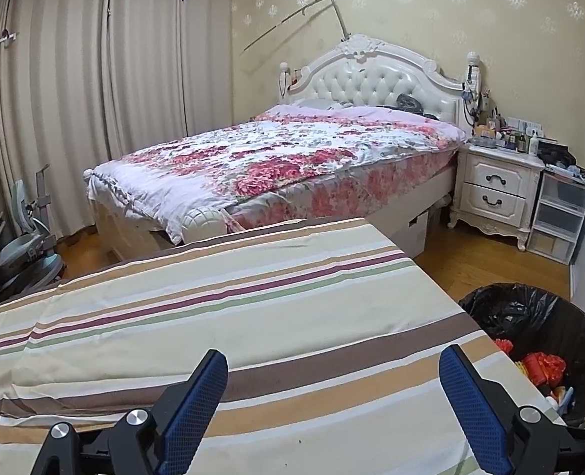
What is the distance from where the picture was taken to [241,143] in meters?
1.40

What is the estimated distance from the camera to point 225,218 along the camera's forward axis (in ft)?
2.12

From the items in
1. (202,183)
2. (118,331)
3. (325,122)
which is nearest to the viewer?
(118,331)

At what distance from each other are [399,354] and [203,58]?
331.6 centimetres

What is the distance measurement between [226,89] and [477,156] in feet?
8.54

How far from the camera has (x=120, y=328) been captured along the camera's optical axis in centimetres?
30.8

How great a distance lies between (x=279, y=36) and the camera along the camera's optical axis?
2.70 metres

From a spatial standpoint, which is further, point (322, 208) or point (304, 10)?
point (304, 10)

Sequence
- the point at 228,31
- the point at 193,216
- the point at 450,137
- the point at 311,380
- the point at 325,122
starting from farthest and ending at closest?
the point at 228,31 → the point at 325,122 → the point at 450,137 → the point at 193,216 → the point at 311,380

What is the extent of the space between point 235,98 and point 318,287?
3346 millimetres

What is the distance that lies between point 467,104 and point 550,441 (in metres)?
2.22

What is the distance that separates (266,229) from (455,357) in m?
0.42

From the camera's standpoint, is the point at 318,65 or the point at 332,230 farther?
the point at 318,65

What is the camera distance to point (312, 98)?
2.61 meters

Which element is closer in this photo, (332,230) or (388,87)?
(332,230)

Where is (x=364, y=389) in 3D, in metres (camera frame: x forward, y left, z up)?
(0.214, -0.054, -0.118)

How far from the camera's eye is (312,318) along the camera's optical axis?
29.7cm

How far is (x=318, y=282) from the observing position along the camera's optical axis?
1.144 ft

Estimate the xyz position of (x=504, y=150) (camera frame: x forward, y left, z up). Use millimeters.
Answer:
(1481, -1252, 572)

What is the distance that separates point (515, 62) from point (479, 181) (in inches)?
38.11

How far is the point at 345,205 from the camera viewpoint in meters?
0.96

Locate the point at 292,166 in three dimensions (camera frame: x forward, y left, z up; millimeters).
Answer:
(849, 4, 201)

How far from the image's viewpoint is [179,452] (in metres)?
0.07
